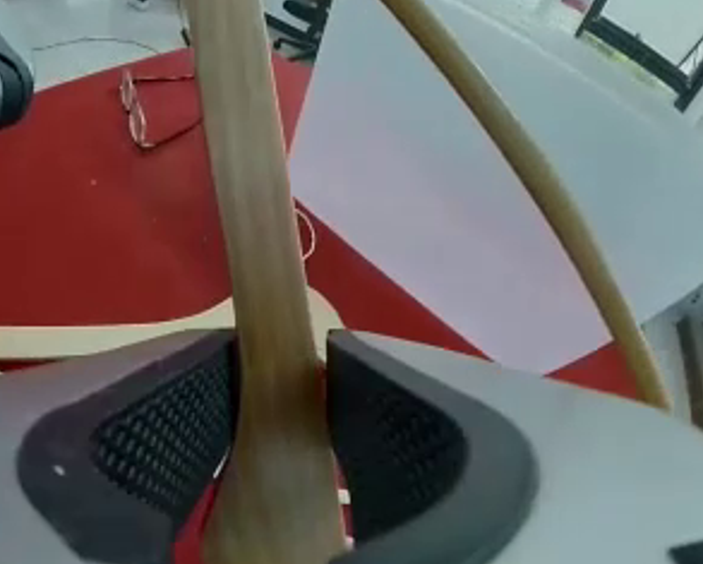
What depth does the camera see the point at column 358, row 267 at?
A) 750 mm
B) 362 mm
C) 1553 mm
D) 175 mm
B)
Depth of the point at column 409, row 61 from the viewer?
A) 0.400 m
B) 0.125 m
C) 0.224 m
C)
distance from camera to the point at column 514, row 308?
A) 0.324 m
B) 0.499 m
A)
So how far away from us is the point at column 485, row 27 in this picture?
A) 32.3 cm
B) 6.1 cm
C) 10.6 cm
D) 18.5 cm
D)
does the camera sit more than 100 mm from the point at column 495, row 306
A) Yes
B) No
A)
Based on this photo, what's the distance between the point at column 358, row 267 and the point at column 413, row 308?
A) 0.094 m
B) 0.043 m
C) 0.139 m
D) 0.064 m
D)
